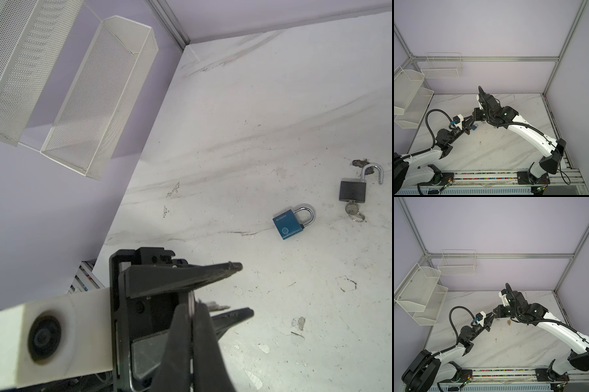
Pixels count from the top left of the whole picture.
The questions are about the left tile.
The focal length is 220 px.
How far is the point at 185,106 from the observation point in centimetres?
60.3

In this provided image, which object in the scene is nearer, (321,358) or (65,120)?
(321,358)

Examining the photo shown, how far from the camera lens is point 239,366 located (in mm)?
369

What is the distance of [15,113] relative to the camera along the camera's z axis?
0.334m

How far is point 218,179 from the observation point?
1.585 feet

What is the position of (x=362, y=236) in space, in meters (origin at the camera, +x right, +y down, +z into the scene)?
(0.242, 0.054, 0.329)

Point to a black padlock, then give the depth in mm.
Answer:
[352, 190], 342 mm

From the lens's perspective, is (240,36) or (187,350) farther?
(240,36)

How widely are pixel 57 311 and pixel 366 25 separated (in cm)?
59.5

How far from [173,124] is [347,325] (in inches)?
21.12

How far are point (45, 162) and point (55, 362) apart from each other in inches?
19.91

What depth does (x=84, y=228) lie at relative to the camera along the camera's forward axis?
0.626 metres

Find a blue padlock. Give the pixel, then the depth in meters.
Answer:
(288,226), 0.372 meters

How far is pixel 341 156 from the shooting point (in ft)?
1.215

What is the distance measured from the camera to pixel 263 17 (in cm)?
52.8

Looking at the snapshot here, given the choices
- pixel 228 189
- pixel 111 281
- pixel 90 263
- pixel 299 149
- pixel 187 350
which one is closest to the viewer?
pixel 187 350

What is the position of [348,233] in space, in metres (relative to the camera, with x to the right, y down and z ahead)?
(0.228, 0.052, 0.339)

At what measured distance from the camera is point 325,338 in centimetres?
32.2
